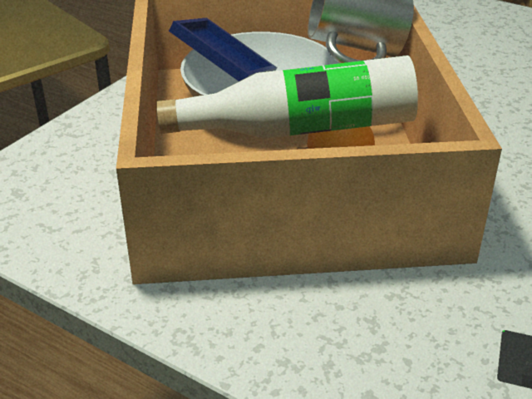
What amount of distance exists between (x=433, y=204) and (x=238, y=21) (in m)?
0.410

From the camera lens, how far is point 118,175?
0.585 metres

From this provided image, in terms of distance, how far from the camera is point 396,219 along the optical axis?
2.084 ft

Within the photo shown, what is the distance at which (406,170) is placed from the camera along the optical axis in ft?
1.989

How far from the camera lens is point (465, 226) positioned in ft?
2.122

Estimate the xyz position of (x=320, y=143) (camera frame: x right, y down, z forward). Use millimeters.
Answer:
(52, -53, 727)

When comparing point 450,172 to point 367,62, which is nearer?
point 450,172

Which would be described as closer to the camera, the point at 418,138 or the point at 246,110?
the point at 246,110

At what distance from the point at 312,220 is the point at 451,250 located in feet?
0.424

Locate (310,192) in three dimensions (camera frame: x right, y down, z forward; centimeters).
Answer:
(3.5, -0.6, 61.1)

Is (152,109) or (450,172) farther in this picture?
(152,109)

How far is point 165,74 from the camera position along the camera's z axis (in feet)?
3.116

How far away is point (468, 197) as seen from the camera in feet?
2.061

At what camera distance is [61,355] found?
1.528m

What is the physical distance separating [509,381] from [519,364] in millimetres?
19

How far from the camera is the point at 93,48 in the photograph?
159.6 cm

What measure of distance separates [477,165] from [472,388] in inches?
6.80
